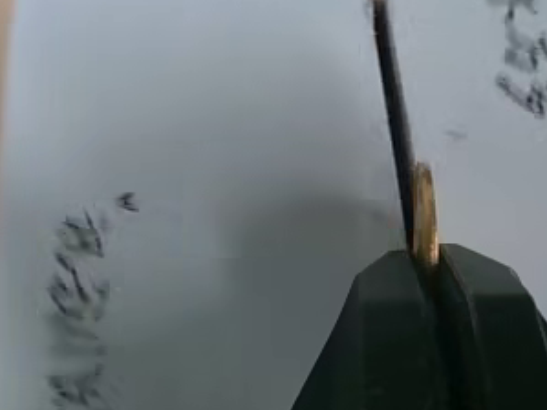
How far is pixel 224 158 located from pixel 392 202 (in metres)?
0.028

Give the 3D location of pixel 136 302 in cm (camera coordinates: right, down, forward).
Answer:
(-2.0, 1.4, 10.8)

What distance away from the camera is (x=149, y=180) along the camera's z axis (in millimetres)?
117

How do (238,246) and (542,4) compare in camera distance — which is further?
(542,4)

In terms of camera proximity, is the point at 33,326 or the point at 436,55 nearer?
the point at 33,326

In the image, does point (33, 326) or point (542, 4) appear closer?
point (33, 326)

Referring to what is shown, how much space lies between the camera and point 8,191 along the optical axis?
116mm

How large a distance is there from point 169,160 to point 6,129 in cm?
2.6

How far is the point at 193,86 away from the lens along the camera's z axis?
123 mm

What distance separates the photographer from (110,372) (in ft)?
0.341

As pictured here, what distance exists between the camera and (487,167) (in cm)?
11.9

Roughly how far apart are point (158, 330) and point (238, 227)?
0.020 meters

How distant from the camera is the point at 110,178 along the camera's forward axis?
0.384 ft

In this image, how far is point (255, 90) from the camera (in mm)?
123

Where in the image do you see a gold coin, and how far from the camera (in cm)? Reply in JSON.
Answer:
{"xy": [423, 207], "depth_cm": 10.4}

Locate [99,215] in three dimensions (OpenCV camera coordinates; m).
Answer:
(-0.026, 0.002, 0.114)

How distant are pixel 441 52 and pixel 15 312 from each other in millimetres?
83

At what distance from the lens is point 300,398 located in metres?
0.072
